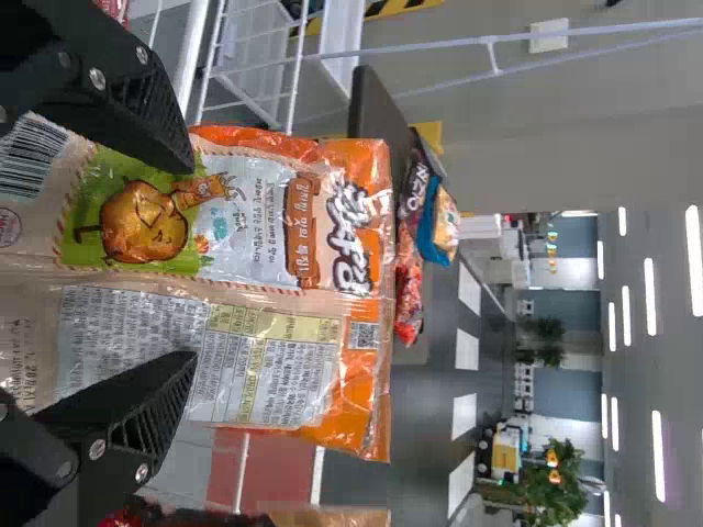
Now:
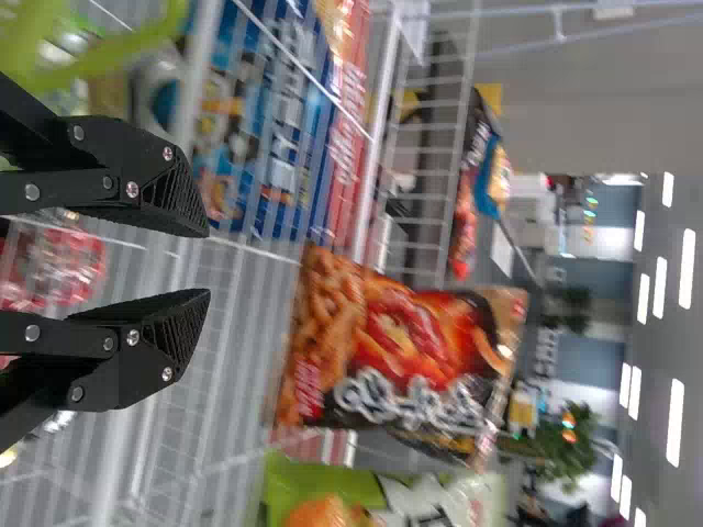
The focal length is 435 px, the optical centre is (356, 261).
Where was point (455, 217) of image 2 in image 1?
[396, 273]
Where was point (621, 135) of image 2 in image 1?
[571, 170]
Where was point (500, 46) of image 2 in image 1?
[436, 83]
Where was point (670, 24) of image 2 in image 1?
[606, 55]
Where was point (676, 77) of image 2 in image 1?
[619, 107]
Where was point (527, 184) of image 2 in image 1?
[483, 226]
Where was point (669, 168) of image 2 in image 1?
[624, 201]
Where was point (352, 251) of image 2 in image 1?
hidden
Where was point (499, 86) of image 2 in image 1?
[438, 122]
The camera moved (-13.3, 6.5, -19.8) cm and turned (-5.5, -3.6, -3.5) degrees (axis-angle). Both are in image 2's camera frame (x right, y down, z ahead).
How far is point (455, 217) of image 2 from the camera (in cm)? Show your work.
Same point in image 1: (396, 273)
Lens distortion: small
Without the rotation = (396, 273) rotated by (5.5, 3.6, 3.5) degrees = (424, 234)
Shift in x = 424 - 455 = -31 px
Pixels from centre = 424 - 356 = 68 px
Depth = (focal length * move right - pixels from centre * move ahead) / shift = (435 * (-13.3) - 68 * (-19.8)) / (-31) = (-5785.5 - (-1346.4)) / (-31) = -4439.1 / (-31) = 143.2 cm
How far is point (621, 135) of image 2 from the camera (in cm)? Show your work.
Same point in image 1: (571, 170)
Lens distortion: small
Without the rotation = (571, 170) rotated by (5.5, 3.6, 3.5) degrees = (619, 136)
Shift in x = 619 - 621 = -2 px, too small to triangulate
Estimated depth: about 175.6 cm
